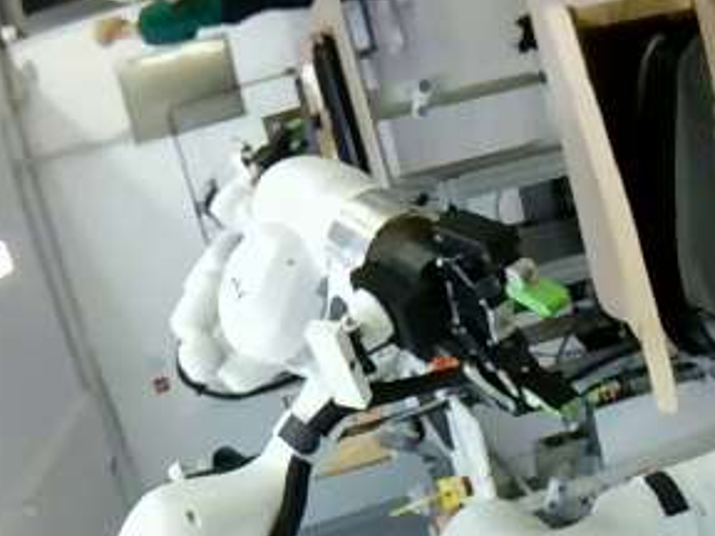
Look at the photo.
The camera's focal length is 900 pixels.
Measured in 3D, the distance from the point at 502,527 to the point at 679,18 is 45.6 centimeters.
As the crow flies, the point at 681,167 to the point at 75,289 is 560.8 centimeters.
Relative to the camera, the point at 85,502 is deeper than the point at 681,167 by 415.0 centimeters.
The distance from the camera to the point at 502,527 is 75.9 centimeters.
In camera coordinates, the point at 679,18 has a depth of 52.5 centimeters.
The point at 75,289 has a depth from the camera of 574.2 centimeters.
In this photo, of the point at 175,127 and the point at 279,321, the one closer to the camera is the point at 279,321.
